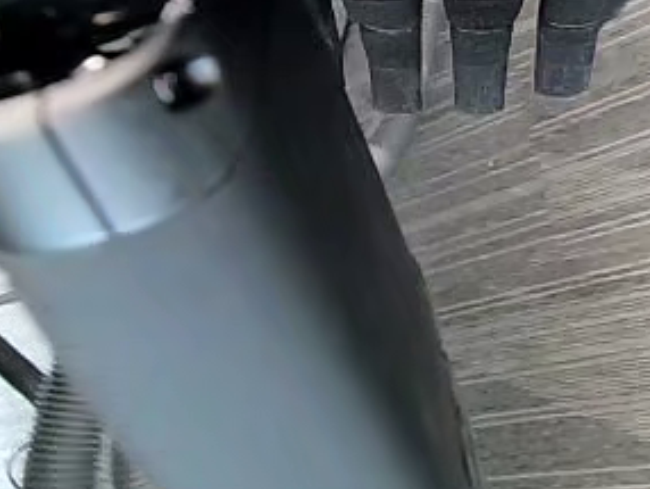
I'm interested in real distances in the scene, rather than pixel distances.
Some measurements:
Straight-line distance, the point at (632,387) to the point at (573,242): 0.147 metres.
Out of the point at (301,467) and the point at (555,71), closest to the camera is the point at (301,467).
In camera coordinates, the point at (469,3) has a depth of 0.125 metres.
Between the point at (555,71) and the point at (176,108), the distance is 0.136 metres.
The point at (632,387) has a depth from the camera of 0.631 metres.
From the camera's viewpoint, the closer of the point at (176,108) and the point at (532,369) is the point at (176,108).
